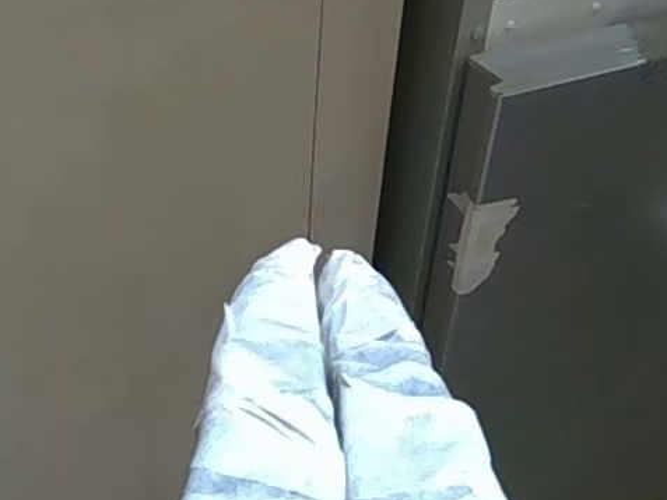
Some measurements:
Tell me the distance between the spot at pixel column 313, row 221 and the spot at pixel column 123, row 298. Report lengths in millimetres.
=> Close to 167 mm.
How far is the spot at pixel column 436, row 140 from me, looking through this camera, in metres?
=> Its depth is about 0.738 m.
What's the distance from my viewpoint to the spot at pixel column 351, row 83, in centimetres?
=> Roughly 69.1 cm from the viewpoint.
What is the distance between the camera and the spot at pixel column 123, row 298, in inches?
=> It's 27.5 in away.
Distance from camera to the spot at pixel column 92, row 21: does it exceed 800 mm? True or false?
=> False
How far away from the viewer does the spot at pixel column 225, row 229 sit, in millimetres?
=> About 709 mm from the camera.
